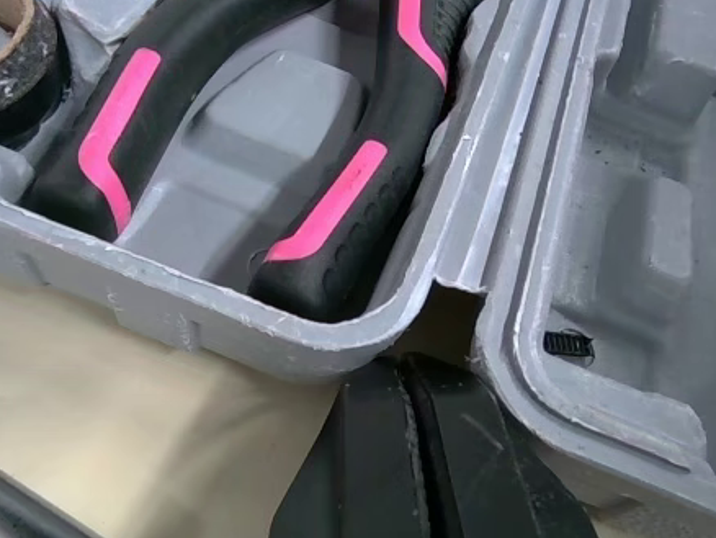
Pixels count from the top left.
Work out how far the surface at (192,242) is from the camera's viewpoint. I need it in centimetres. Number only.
10.4

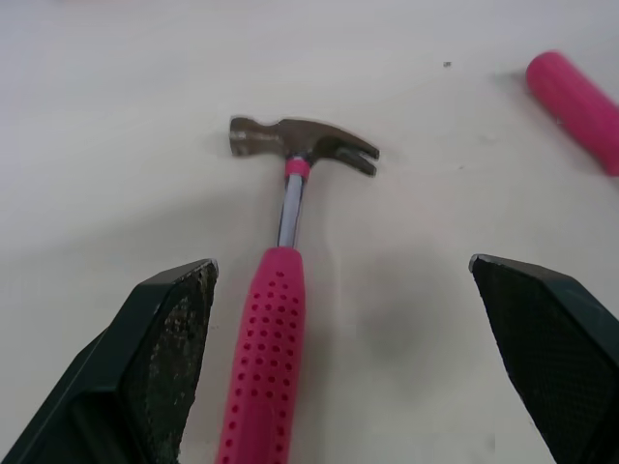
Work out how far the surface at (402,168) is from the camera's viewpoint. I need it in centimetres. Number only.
18.8

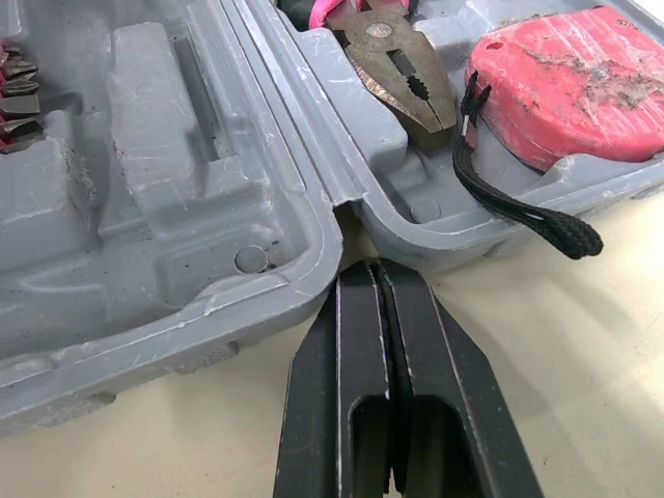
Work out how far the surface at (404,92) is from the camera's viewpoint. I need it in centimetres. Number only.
11.2

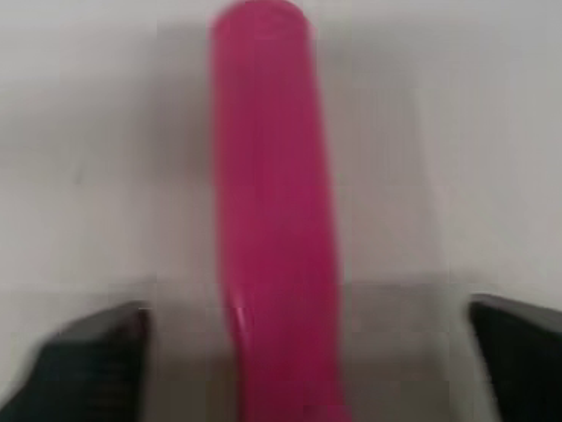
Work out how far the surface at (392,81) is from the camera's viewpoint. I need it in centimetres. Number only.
13.3

